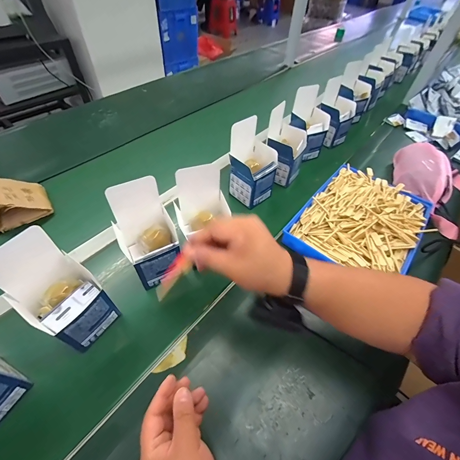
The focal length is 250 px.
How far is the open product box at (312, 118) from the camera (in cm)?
72.4
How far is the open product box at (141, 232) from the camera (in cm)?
43.4
